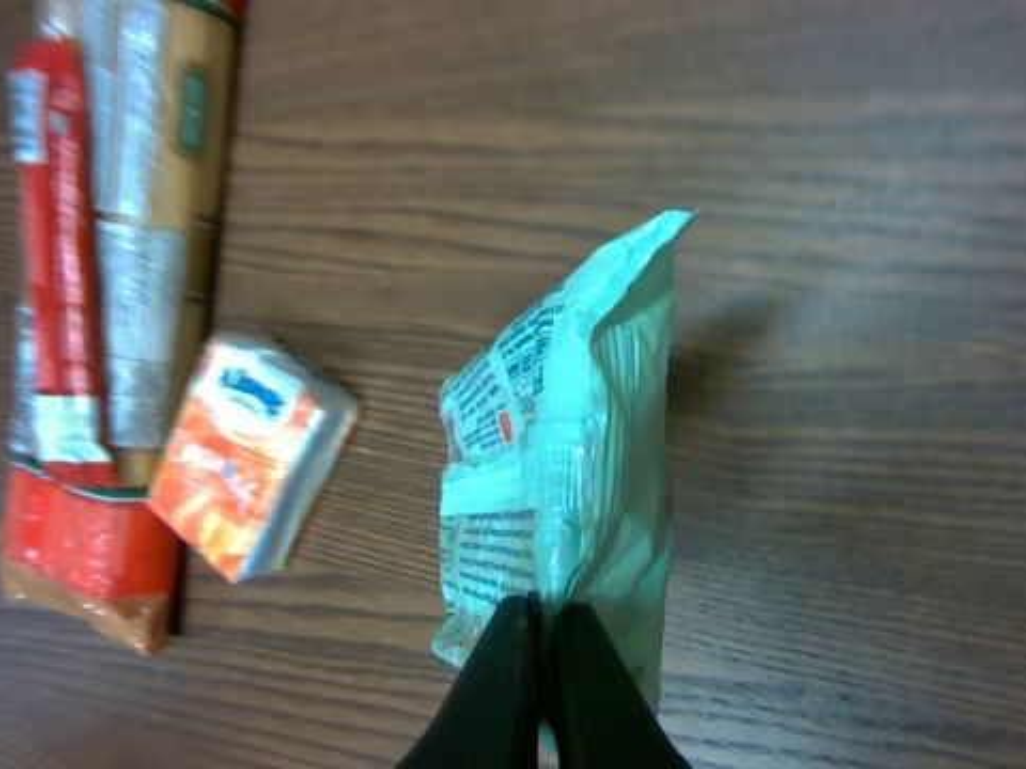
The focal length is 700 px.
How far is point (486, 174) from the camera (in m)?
0.224
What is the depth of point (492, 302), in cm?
22.5
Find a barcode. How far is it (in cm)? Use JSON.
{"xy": [22, 82], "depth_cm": 24.3}
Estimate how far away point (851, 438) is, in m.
0.186
